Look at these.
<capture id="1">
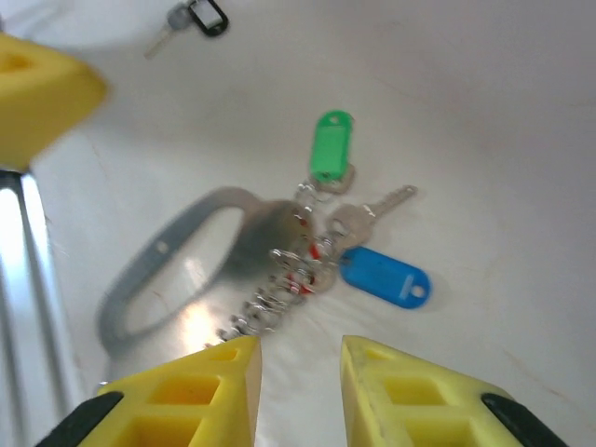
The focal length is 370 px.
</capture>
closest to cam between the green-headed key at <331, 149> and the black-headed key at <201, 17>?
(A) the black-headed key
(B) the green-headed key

B

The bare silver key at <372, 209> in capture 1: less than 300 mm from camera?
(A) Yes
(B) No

A

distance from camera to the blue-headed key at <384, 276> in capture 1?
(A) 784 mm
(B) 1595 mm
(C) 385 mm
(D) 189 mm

D

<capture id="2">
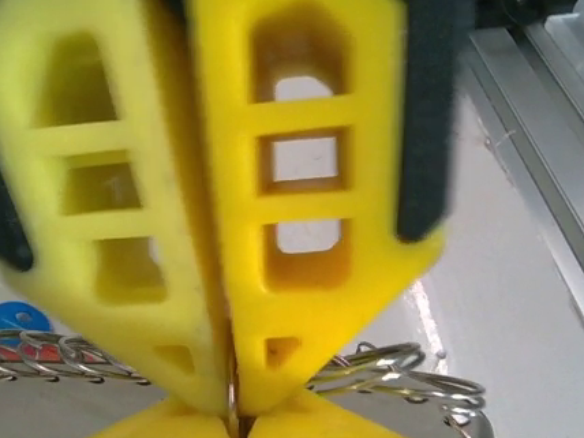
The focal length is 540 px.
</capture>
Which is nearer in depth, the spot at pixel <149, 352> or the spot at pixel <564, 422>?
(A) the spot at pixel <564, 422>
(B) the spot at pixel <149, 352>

B

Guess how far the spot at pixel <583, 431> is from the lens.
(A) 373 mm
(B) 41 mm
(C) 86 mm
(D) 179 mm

D

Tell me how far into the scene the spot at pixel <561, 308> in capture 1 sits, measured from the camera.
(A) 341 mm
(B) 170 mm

B

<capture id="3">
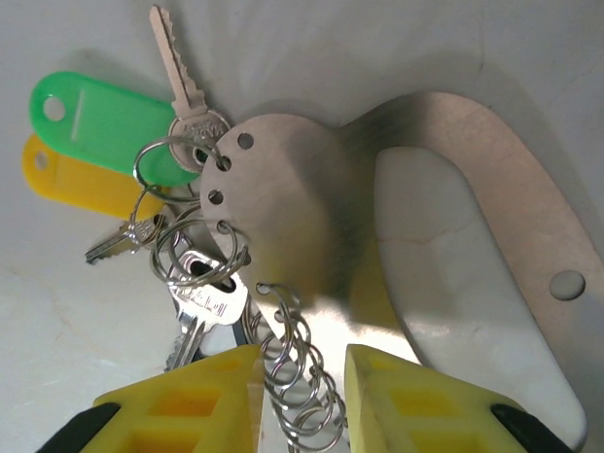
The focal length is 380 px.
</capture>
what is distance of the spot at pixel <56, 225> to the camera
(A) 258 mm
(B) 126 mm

B

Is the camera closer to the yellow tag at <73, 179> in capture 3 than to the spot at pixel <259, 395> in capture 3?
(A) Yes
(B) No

B

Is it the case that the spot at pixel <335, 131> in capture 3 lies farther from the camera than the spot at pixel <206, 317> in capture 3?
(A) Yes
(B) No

B

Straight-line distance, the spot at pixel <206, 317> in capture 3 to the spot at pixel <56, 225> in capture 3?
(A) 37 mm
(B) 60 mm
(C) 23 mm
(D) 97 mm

B

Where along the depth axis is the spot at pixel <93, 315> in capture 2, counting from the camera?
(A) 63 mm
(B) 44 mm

A

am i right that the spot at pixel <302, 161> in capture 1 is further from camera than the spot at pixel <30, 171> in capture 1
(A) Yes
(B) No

B

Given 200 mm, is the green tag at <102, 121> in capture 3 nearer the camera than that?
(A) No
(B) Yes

B

